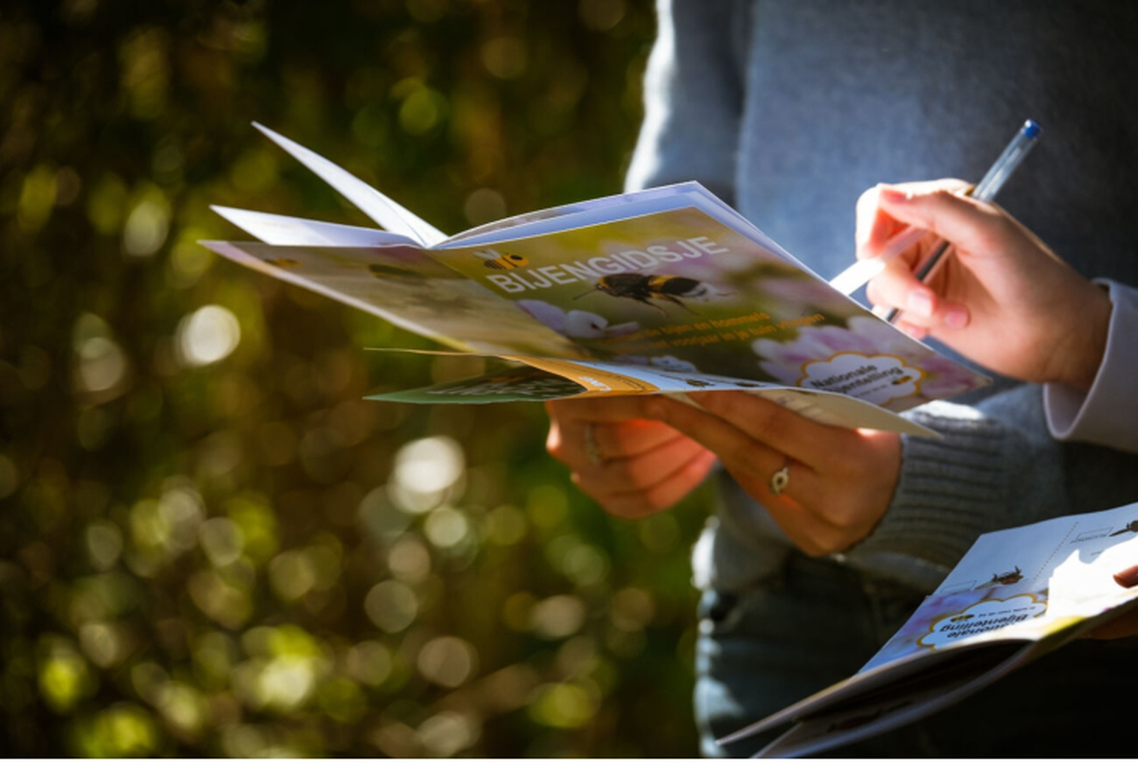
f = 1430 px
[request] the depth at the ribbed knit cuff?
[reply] Estimated at 62.5 centimeters.
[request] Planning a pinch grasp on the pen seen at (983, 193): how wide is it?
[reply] Looks like 0.8 centimeters.
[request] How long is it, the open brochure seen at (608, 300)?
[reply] Around 31.0 centimeters long.
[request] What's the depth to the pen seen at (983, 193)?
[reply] It's roughly 58.7 centimeters from the lens.
